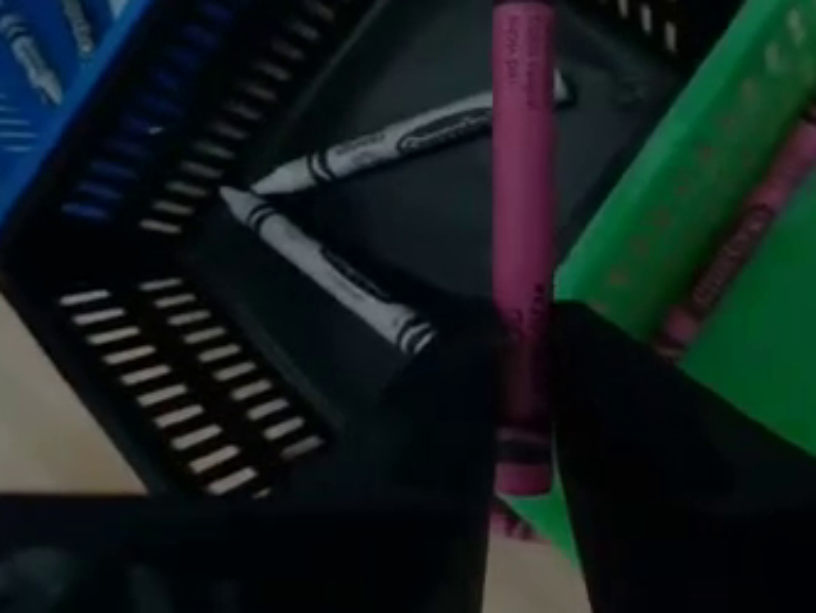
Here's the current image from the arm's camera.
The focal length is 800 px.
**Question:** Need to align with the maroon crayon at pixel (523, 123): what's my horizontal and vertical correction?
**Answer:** 0.2 cm to the left, 3.1 cm up

